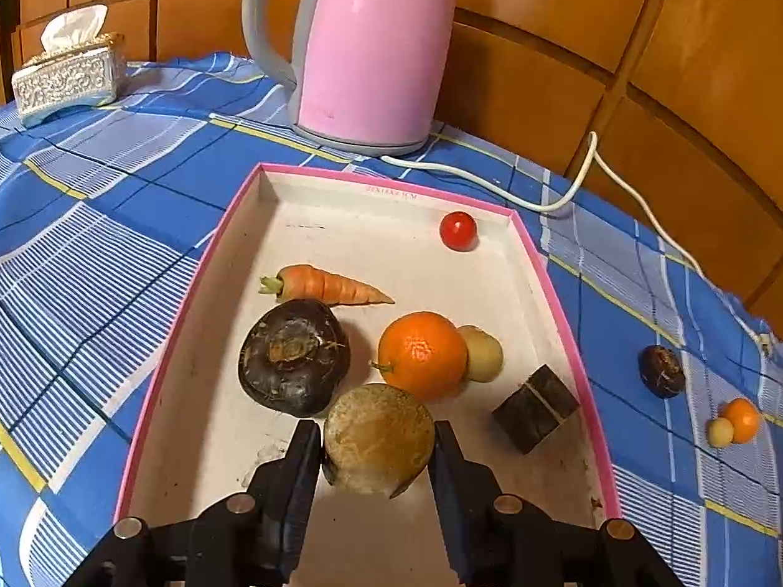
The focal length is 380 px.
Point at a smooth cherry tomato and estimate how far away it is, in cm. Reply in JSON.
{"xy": [457, 231], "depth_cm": 24.6}
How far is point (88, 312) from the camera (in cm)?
17.0
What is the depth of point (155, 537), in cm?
6.5
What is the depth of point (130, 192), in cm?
24.6
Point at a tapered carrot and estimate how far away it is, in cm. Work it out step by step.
Position in the image: (328, 286)
Opposite edges: (260, 280), (382, 292)
Apparent span = sqrt((382 - 260)^2 + (292 - 280)^2) = 123 px
Actual span ≈ 6.5 cm
Distance = focal length * actual span / apparent span = 380 * 6.5 / 123 = 20.1 cm
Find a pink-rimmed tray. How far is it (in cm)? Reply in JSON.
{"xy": [553, 295], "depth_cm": 20.4}
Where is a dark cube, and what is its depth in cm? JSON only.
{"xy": [537, 408], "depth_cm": 14.9}
